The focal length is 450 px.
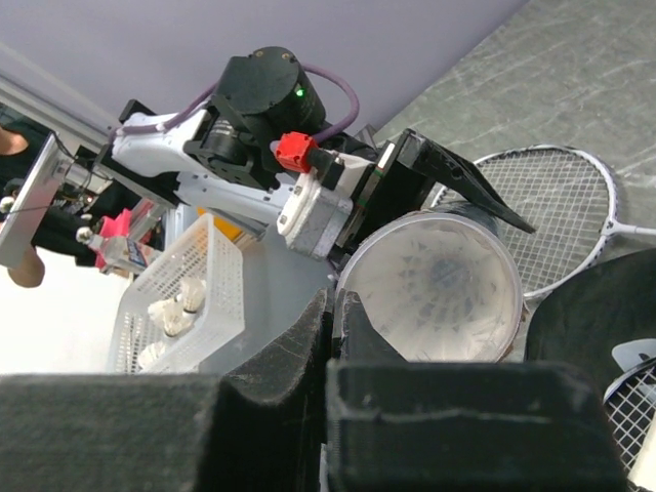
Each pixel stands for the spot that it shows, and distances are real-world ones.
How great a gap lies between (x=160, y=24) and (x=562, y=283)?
0.628m

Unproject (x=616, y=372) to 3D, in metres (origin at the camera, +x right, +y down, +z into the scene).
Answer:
(0.256, 0.112, 0.376)

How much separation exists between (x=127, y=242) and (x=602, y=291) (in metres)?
1.015

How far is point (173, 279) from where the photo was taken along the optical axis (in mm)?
1008

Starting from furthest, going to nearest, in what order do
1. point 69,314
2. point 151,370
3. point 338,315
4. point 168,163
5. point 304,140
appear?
point 69,314 > point 151,370 > point 168,163 > point 304,140 > point 338,315

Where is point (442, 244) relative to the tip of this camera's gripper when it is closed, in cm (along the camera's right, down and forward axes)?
(4.1, -1.9, 2.5)

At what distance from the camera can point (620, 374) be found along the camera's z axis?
37.3cm

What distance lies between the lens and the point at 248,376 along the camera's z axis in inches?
2.98

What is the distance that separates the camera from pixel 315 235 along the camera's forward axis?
0.836 ft

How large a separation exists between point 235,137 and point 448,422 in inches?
14.67

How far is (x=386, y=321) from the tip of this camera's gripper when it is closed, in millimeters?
37

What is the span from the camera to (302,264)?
0.785 metres

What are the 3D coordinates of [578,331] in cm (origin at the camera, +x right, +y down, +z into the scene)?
(23.9, 8.2, 40.7)

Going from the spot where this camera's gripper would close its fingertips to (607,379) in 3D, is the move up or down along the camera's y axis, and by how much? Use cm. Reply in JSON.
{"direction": "down", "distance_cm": 10.1}

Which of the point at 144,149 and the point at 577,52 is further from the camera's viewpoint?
the point at 577,52

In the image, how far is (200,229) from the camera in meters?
0.904

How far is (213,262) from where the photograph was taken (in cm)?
82.5

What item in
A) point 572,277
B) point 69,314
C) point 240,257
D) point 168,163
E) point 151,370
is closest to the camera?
point 572,277

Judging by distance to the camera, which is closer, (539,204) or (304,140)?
(304,140)

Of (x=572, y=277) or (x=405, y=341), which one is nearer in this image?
(x=405, y=341)

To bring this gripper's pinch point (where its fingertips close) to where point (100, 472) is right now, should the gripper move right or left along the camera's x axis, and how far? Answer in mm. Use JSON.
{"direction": "left", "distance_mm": 19}

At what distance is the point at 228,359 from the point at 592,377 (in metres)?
0.612

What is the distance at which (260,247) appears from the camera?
90.6 centimetres

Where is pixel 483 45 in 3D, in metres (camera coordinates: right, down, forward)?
(0.251, -0.324, 0.698)

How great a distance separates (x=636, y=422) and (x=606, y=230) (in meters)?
0.183

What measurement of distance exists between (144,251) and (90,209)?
43.2cm

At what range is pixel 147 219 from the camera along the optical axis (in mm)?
1437
